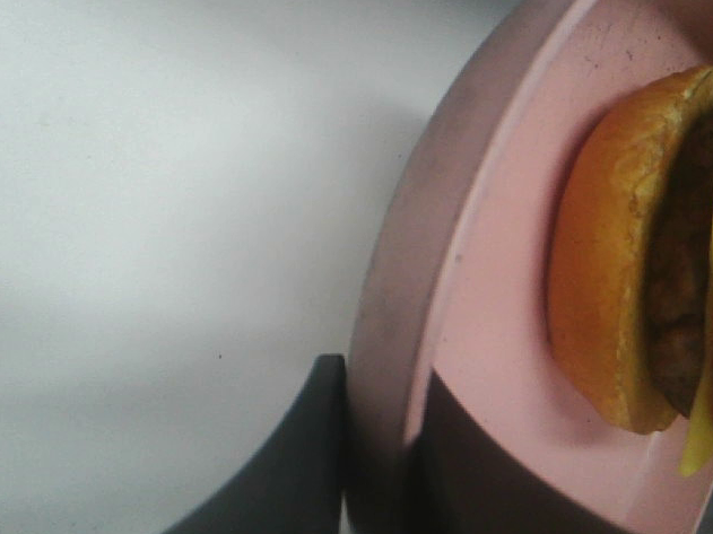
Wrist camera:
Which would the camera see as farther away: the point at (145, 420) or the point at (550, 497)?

the point at (145, 420)

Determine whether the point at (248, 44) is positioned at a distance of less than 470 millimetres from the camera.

yes

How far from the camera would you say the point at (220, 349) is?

approximately 214 millimetres

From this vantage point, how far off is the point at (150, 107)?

approximately 185 millimetres

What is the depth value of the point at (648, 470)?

approximately 191 millimetres

